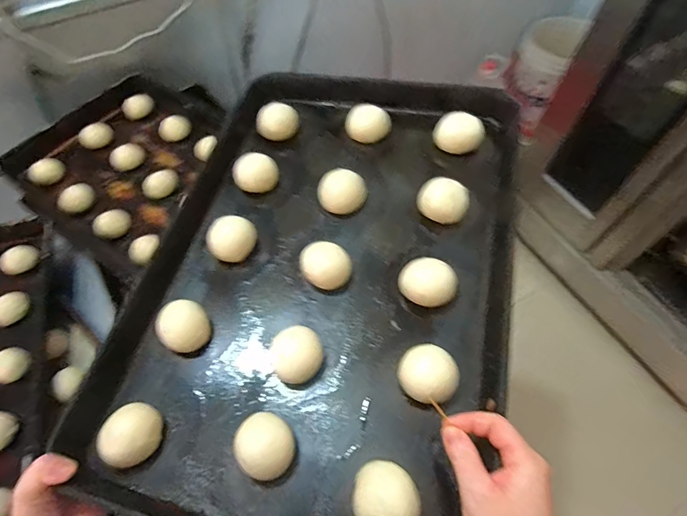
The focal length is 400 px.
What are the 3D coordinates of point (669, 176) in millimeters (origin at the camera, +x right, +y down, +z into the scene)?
(899, -224, 1157)

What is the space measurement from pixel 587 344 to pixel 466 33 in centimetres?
133.1

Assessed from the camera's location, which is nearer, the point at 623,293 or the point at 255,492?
the point at 255,492

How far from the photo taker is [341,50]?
123.3cm

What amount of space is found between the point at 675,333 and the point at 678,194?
20.11 inches

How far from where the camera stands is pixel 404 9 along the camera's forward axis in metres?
1.243

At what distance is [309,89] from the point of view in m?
0.602

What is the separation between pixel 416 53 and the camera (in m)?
1.414

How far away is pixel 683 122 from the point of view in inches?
42.98

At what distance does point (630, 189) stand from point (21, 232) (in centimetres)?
161.0

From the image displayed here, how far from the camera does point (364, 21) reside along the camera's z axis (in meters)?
1.198

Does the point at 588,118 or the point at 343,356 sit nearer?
the point at 343,356

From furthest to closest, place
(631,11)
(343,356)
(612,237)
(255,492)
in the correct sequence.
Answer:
(612,237) → (631,11) → (343,356) → (255,492)

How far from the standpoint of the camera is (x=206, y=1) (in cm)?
91.4

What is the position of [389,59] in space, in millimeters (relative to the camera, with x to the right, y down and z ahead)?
(148, -654, 1344)

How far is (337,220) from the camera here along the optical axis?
522 millimetres

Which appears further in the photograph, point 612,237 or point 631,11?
point 612,237

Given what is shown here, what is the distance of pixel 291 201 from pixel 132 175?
1.624 feet

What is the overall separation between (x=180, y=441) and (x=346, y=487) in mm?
173

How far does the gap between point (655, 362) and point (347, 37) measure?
4.965ft

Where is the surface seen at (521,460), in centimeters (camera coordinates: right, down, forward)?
(13.4, 15.4, 30.5)

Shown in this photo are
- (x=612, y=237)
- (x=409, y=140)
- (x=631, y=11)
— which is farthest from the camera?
(x=612, y=237)

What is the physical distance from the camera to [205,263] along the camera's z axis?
50.3 cm
